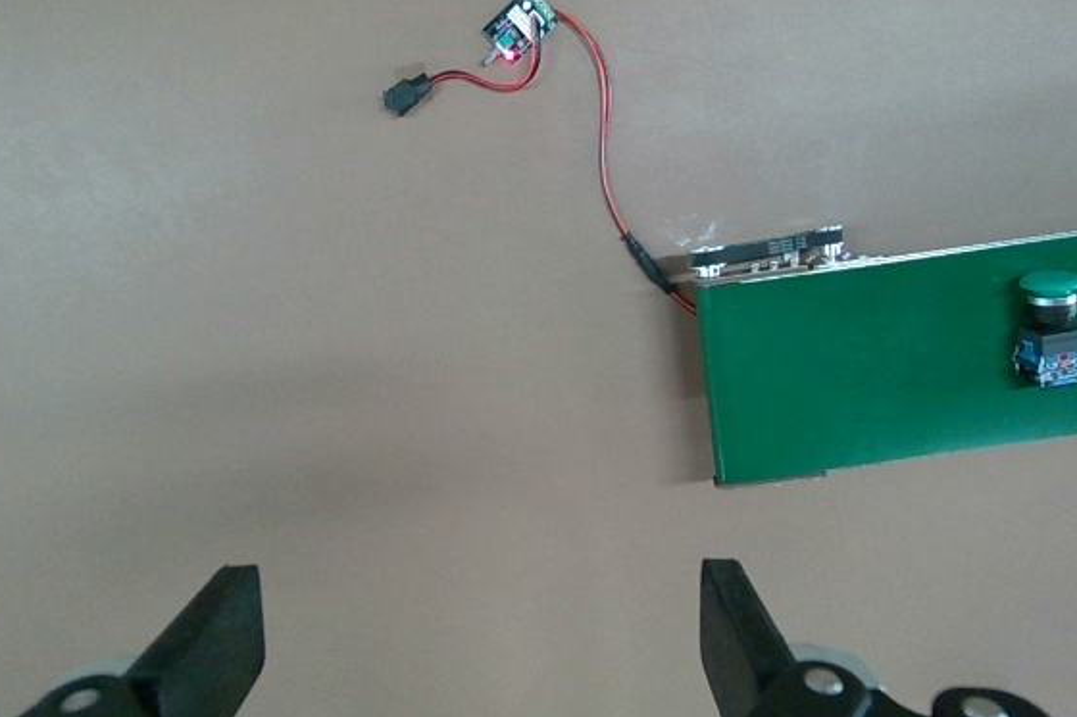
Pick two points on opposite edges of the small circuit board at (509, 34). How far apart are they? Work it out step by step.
True size ≈ 6.2 cm
Edges: (485, 58), (545, 2)
Size in pixels = √((545 − 485)² + (58 − 2)²) = 82 px
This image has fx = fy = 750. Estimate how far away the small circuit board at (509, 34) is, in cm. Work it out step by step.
Distance from the camera = focal length × true size / size in pixels = 750 × 6.2 / 82 = 56.7 cm
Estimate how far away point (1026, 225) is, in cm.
59.7
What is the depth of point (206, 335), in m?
0.609
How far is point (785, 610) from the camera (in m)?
0.639
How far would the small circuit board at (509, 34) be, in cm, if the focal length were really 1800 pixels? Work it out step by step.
Distance from the camera = focal length × true size / size in pixels = 1800 × 6.2 / 82 = 136.1 cm
